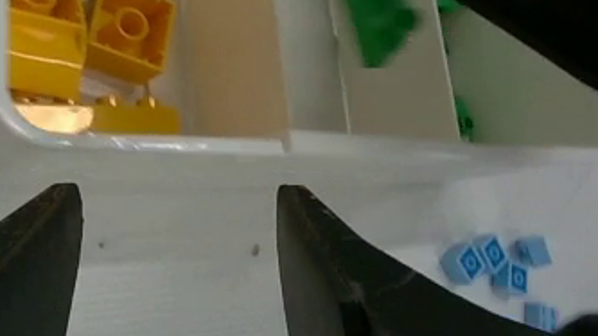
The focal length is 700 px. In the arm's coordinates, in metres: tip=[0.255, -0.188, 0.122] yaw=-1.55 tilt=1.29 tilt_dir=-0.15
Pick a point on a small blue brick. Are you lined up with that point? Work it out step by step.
Small blue brick: at (460, 261)
Going straight down, the gripper lands at: (27, 274)
Offset right in the image ≈ 0.214 m
Offset up in the image ≈ 0.021 m
Image right, in the arm's axes = (cos(yaw), sin(yaw)) = (cos(-1.55), sin(-1.55)) = (0.021, -1.000)
Image up, in the arm's axes = (-sin(yaw), cos(yaw)) = (1.000, 0.021)
Move = offset right · image right + offset up · image up = 0.214 · (0.021, -1.000) + 0.021 · (1.000, 0.021) = (0.025, -0.214) m
Target = tip + move = (0.255, -0.188) + (0.025, -0.214) = (0.280, -0.402) m
Length of the move = √(0.025² + (-0.214)²) = 0.215 m
Lined up (within 0.02 m)? 0.215 ≥ 0.02, so no
